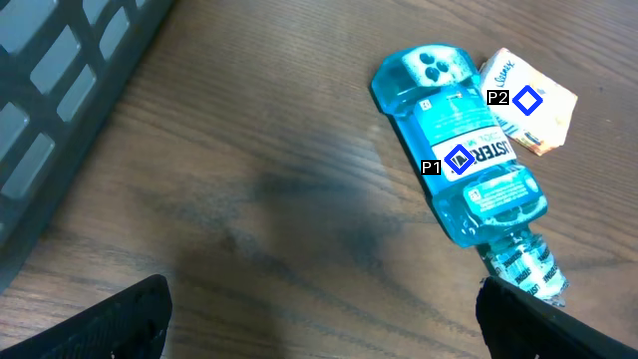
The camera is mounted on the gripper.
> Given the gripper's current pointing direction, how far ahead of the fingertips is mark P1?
About 0.112 m, forward only.
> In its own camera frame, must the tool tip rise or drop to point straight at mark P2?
That's a move up.
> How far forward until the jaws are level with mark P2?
Approx. 0.170 m.
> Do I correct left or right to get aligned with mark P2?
Going by the photo, right.
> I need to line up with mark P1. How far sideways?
Roughly 0.084 m to the right for mark P1.
